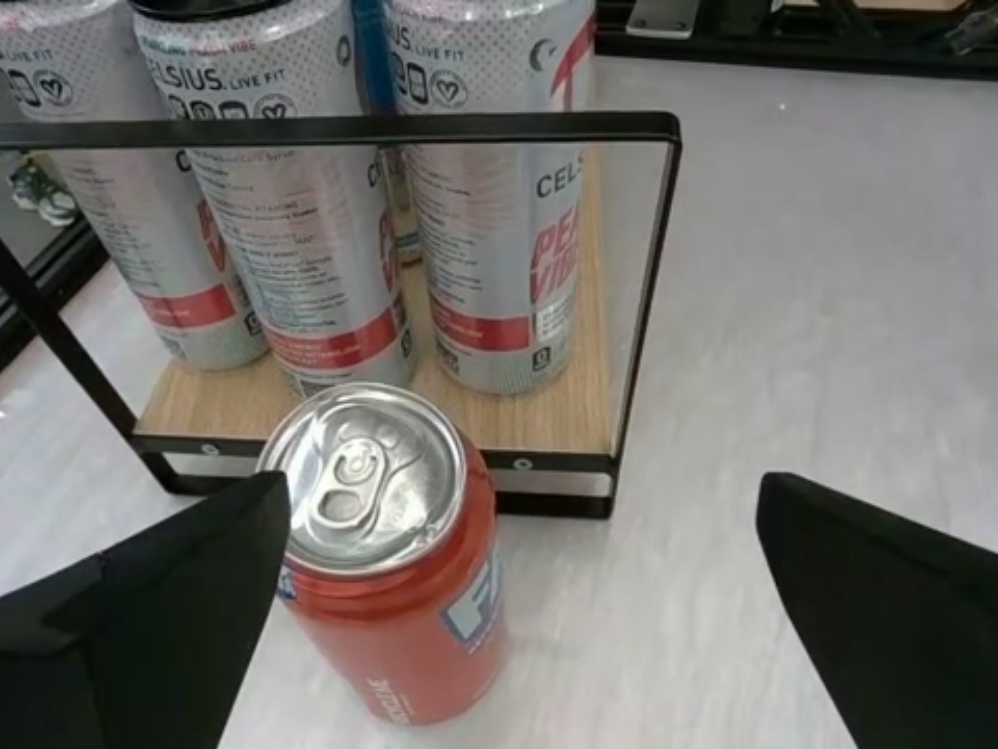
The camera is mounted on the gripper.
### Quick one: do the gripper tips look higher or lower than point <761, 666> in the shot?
higher

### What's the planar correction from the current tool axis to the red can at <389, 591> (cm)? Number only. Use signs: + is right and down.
[-2.5, 4.2]

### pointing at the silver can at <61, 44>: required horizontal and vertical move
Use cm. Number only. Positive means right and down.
[-12.0, -8.0]

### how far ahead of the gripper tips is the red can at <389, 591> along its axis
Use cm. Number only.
3.1

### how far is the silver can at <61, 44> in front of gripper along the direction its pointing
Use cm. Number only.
10.9

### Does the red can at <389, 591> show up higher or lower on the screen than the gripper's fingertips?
lower

